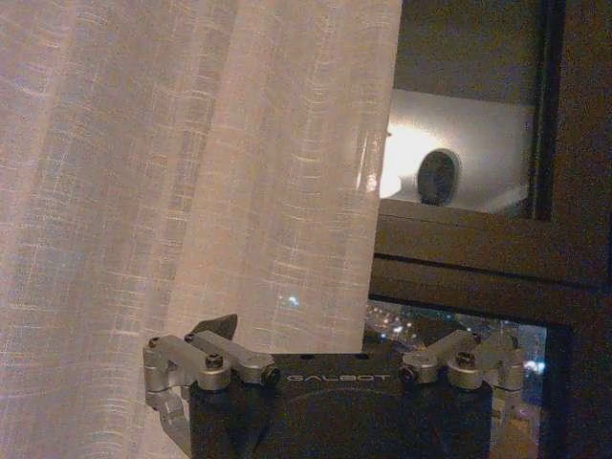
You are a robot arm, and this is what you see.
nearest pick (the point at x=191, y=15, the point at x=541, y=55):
The point at x=191, y=15.
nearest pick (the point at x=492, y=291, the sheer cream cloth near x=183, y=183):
The sheer cream cloth near x=183, y=183.
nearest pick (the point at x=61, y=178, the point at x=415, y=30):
The point at x=61, y=178.
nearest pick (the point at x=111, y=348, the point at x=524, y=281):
The point at x=111, y=348.
